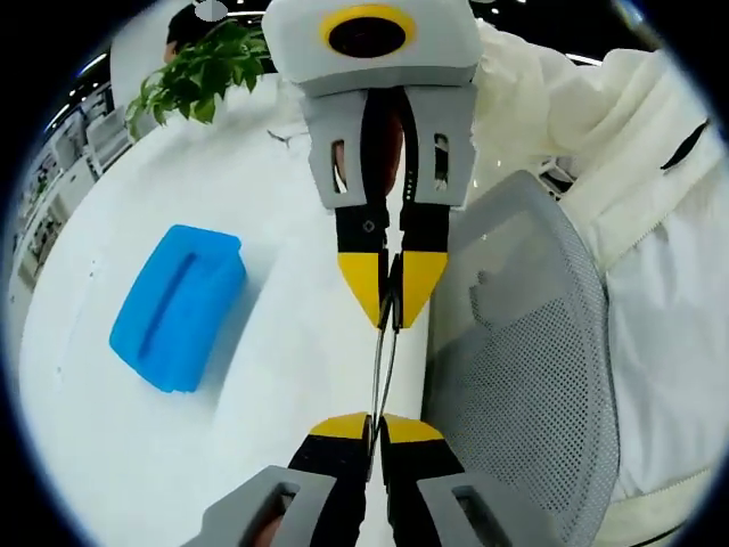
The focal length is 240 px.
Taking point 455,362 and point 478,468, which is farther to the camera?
point 455,362

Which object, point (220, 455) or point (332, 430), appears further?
point (220, 455)

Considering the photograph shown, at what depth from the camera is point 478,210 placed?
288 mm

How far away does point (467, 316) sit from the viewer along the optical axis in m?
0.278

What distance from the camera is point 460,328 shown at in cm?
27.7

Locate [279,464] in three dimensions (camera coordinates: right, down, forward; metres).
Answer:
(-0.089, 0.151, 0.164)

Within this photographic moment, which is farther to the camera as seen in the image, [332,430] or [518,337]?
[518,337]

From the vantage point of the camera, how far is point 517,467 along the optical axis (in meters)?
0.147

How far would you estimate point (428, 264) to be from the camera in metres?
0.107

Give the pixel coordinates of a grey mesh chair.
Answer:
(535, 376)

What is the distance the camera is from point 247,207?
0.976 feet

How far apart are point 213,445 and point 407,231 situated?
0.246 m

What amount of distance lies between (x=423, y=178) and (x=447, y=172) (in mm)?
11

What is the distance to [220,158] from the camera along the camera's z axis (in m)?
0.356

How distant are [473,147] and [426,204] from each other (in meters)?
0.034

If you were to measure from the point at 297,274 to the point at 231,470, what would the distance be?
22.2 cm

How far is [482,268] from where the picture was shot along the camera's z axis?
279 millimetres

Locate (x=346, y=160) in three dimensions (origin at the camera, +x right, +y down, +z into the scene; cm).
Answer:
(-1.4, -6.0, 9.3)

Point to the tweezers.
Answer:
(385, 365)
